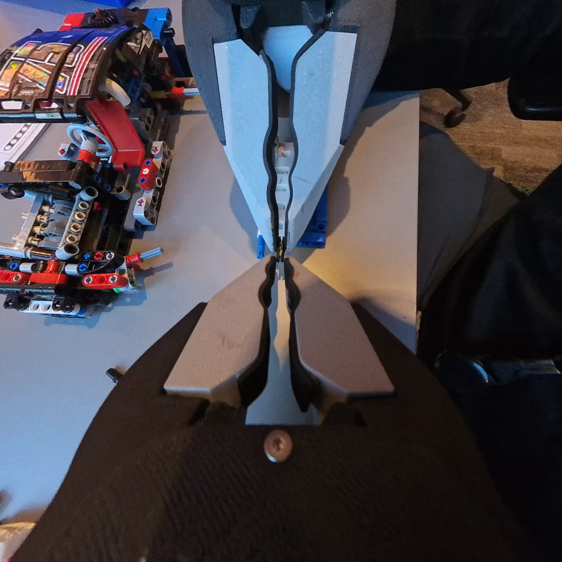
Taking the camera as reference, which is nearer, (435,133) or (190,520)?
(190,520)

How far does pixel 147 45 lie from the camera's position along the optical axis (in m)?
0.17

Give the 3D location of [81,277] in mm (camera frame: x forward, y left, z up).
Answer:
(155, 131, 3)

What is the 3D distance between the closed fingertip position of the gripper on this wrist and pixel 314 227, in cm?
3.7

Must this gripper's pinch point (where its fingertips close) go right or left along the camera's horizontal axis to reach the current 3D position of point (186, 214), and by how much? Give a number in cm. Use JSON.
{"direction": "left", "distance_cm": 7.5}

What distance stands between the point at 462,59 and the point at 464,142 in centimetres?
108.4

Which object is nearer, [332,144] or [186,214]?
[332,144]

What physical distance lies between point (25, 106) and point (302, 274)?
0.19 metres

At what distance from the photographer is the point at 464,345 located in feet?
0.55

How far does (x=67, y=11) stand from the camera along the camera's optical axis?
285mm

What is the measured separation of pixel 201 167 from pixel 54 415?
20.2cm

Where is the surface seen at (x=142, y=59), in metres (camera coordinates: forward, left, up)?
(0.165, 0.097, 0.155)

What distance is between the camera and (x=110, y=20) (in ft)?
0.59

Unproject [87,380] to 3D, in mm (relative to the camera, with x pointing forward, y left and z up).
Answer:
(153, 126, -65)

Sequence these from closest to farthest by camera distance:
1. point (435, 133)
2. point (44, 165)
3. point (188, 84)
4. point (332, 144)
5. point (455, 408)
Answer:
point (455, 408) → point (332, 144) → point (44, 165) → point (188, 84) → point (435, 133)

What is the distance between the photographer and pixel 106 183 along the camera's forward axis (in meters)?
0.16

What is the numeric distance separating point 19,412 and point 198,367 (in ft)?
0.57

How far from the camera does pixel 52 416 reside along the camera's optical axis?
148mm

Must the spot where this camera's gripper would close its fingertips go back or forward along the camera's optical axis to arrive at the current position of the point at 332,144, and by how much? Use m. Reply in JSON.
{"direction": "back", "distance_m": 0.038}

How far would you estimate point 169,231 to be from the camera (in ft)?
0.60

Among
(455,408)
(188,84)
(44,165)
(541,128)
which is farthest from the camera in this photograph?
(541,128)

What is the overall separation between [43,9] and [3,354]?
1.372 feet

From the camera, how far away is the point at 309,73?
0.10m

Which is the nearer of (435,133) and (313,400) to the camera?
(313,400)

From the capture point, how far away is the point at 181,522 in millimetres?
40

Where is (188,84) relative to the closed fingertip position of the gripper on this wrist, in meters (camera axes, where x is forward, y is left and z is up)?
(0.076, 0.090, 0.176)

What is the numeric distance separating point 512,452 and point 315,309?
15.5 centimetres
